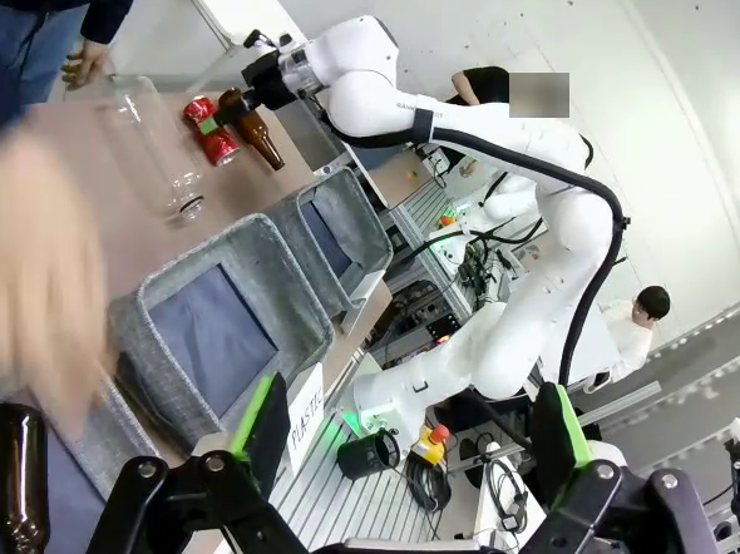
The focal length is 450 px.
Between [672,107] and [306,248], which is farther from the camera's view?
[672,107]

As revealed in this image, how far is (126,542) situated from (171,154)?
0.712 meters

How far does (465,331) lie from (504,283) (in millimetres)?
1271

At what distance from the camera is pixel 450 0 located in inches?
86.56

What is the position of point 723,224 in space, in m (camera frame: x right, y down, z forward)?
(2.153, -0.324, 2.176)

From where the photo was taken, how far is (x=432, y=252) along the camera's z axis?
184.0 centimetres

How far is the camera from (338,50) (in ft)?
2.104

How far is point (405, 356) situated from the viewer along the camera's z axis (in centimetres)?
214.5

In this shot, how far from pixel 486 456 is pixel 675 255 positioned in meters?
2.076

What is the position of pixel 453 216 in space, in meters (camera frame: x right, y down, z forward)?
(0.394, -0.288, 2.116)

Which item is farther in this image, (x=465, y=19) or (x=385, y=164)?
(x=465, y=19)

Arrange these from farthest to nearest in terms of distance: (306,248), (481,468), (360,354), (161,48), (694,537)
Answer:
(161,48) → (481,468) → (360,354) → (306,248) → (694,537)

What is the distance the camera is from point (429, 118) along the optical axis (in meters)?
0.616

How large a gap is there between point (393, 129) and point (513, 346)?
0.435 m

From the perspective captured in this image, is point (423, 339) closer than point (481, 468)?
No

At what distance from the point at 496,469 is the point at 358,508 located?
0.463m

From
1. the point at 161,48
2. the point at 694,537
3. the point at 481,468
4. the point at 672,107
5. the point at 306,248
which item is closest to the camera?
the point at 694,537

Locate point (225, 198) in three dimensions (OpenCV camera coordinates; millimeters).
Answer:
(-249, -135, 749)

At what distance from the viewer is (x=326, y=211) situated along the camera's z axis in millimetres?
973

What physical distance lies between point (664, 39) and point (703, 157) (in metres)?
0.722

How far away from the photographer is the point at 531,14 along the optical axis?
2.113 meters

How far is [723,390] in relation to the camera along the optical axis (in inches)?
72.18

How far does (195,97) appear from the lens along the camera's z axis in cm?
80.4
